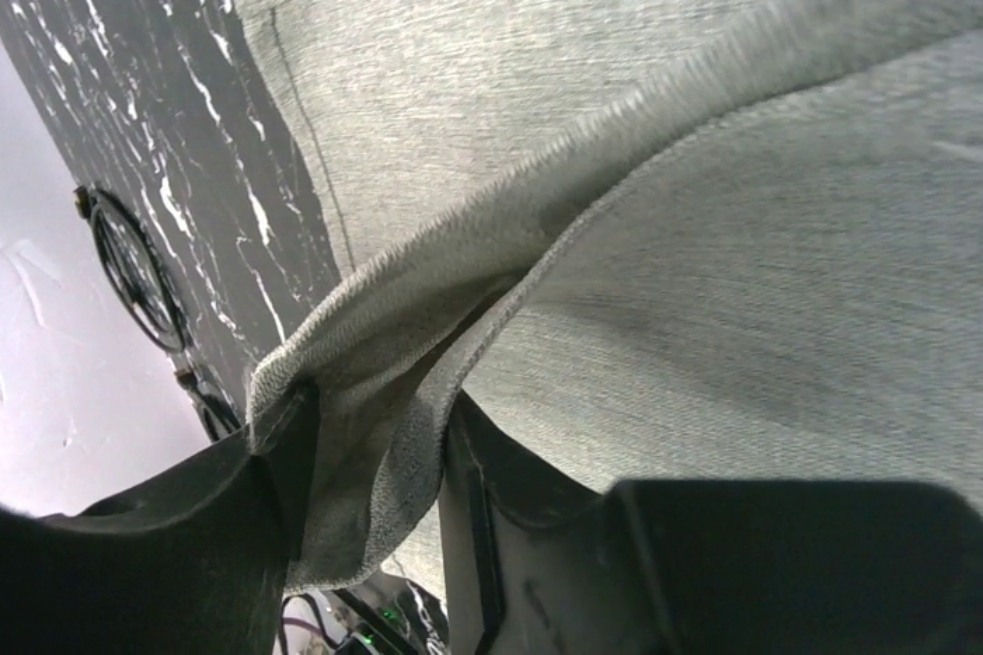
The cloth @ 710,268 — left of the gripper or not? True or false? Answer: False
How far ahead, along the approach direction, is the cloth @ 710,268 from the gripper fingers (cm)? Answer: 0.6 cm
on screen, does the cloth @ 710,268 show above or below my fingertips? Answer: Above
